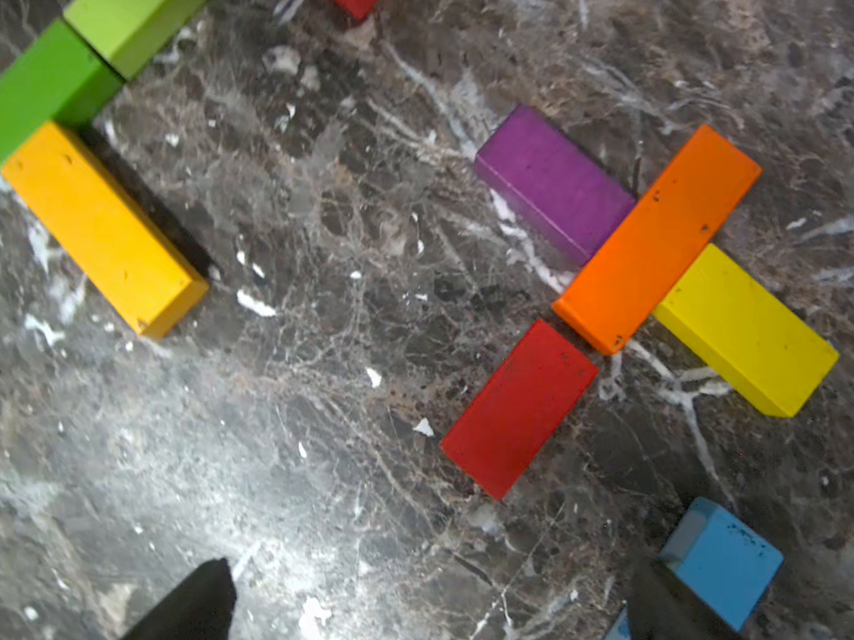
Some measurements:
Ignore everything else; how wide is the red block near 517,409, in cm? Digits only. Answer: 3.0
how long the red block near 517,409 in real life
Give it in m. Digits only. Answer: 0.060
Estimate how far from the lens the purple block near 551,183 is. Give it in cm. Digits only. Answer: 17.4
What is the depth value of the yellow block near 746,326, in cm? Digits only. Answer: 16.6
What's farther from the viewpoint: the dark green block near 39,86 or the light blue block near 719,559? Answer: dark green block
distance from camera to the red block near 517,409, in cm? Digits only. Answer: 16.6
